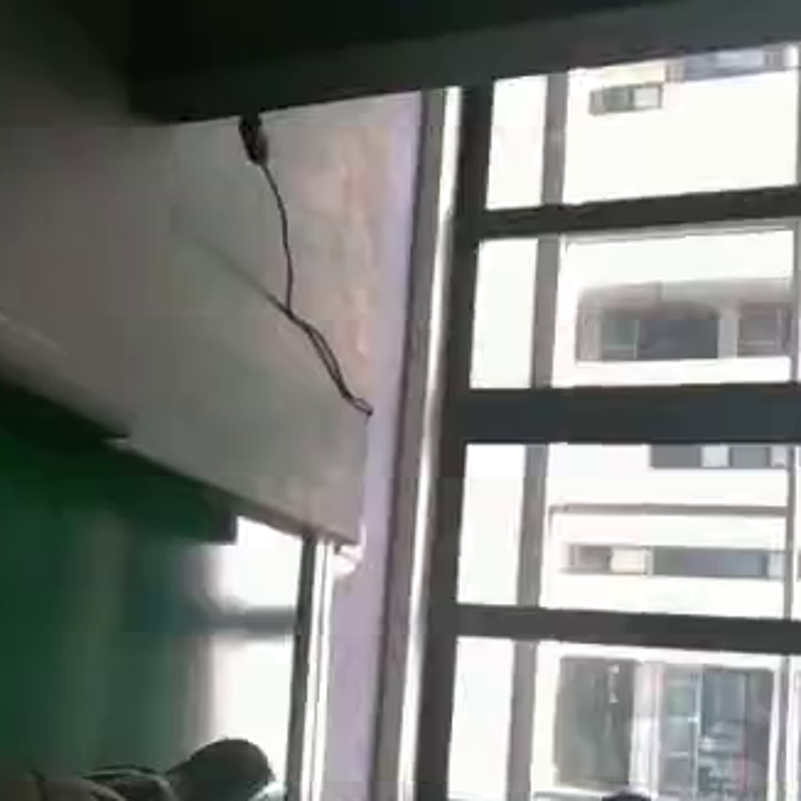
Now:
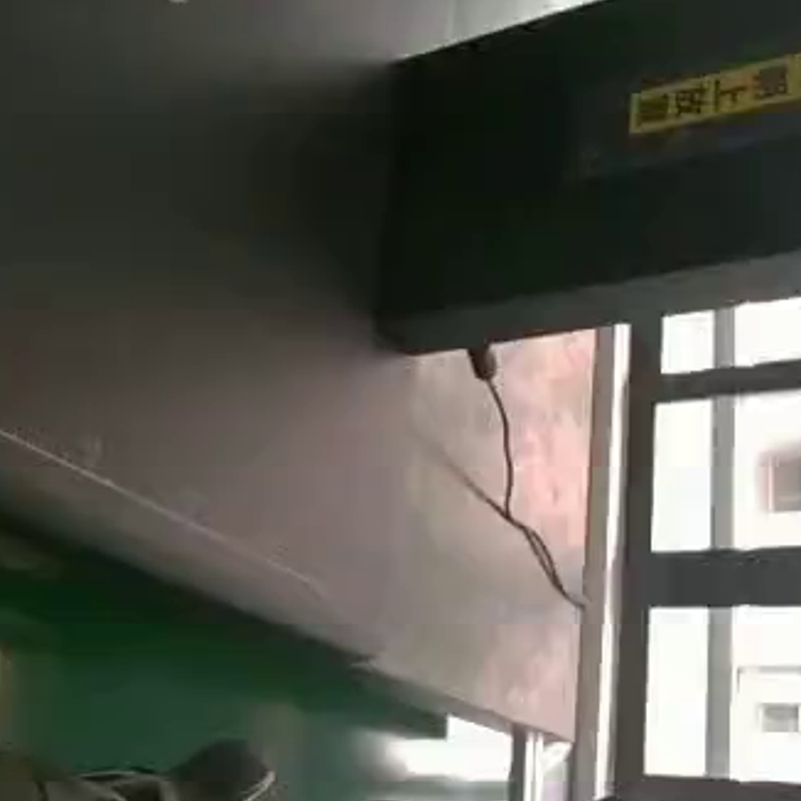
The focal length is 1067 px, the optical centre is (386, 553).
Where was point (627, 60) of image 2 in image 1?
out of view
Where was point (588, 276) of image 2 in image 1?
[343, 38]
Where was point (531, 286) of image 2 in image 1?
[287, 47]
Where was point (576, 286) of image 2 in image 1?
[331, 48]
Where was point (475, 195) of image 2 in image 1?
out of view
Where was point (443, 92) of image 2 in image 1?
out of view
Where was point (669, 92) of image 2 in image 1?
out of view
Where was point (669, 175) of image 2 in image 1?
out of view
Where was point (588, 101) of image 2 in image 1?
out of view
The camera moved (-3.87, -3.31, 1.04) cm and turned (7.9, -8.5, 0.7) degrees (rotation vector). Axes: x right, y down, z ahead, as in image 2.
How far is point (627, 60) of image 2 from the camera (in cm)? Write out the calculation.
Match in image 1: out of view, so can't triangulate
Estimated depth ≈ 45.7 cm
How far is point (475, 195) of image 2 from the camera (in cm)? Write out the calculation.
Match in image 1: out of view, so can't triangulate
Estimated depth ≈ 48.3 cm
